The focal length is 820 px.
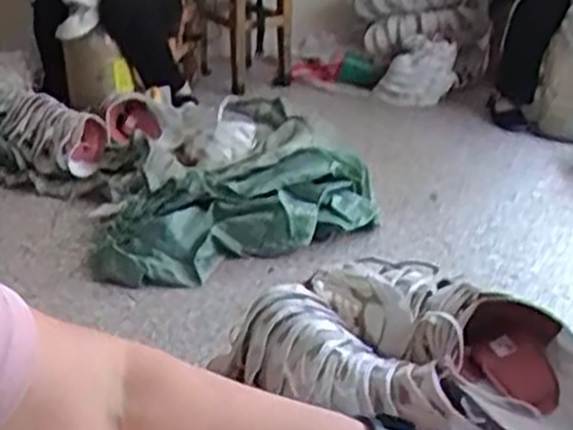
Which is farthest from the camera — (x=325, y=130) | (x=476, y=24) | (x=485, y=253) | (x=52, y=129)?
(x=476, y=24)

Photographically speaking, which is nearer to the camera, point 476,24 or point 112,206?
point 112,206

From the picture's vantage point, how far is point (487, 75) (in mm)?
2740

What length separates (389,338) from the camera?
3.722ft

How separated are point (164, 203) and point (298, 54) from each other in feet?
3.963

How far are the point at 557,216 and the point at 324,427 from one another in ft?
6.079

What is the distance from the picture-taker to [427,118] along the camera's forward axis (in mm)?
2542

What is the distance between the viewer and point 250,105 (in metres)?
2.507

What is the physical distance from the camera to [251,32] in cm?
276.1

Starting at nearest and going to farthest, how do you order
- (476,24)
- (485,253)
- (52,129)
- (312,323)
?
(312,323) → (485,253) → (52,129) → (476,24)

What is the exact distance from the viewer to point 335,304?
1.188m

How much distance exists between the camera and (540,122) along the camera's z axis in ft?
8.466

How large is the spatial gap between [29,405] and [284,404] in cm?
13.8

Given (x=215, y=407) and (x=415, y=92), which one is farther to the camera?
(x=415, y=92)

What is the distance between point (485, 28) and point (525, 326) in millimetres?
1892

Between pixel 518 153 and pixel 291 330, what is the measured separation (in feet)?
4.442

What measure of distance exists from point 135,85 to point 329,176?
80.3 cm

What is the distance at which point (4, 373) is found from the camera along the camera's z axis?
11.52 inches

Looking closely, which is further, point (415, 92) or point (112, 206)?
point (415, 92)

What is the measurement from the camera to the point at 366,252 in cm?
176.4

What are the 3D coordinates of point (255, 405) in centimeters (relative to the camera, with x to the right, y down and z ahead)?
(-1.5, 9.3, 39.6)

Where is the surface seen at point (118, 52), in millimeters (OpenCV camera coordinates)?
(-486, -469, 2338)

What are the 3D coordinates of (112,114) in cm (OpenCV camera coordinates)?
(-48.3, -27.8, 224.4)
